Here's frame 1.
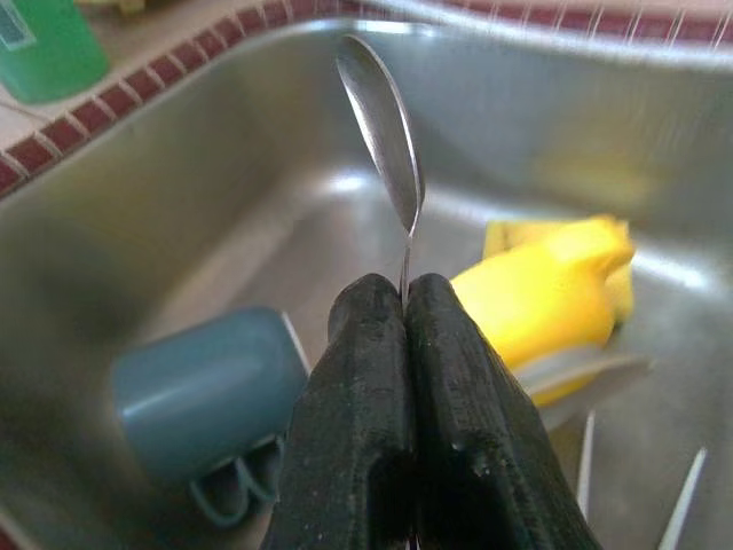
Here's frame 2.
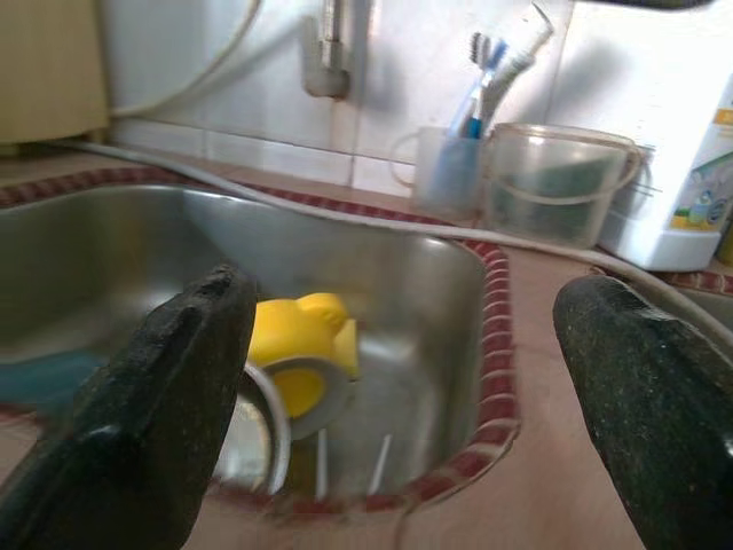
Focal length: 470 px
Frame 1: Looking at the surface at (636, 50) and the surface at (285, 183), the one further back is the surface at (285, 183).
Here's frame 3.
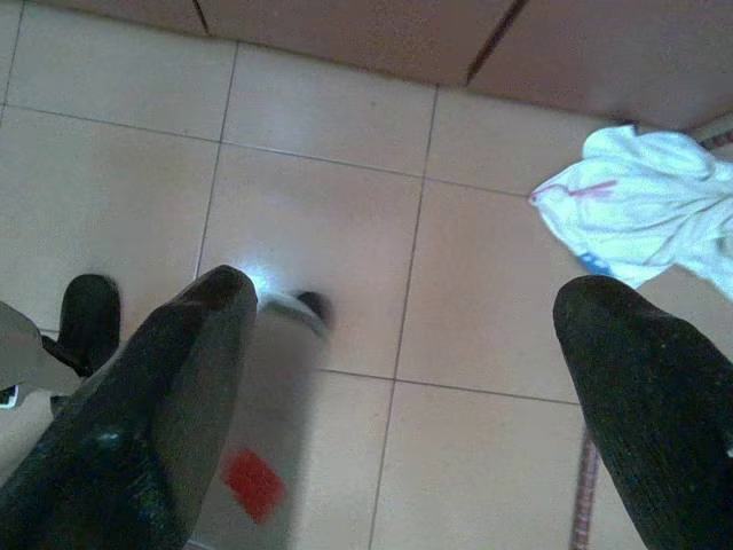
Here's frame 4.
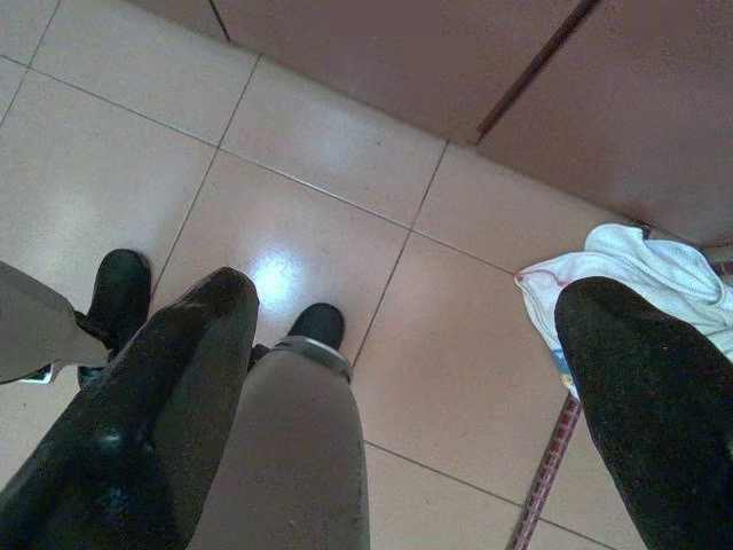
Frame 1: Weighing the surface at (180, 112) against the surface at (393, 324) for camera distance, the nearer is the surface at (393, 324).
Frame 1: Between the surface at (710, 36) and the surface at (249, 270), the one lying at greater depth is the surface at (249, 270).
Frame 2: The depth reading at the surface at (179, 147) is 57 centimeters.
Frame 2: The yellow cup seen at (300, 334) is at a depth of 37 centimeters.
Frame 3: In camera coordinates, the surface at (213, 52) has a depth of 65 centimeters.
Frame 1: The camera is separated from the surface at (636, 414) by 26 centimeters.
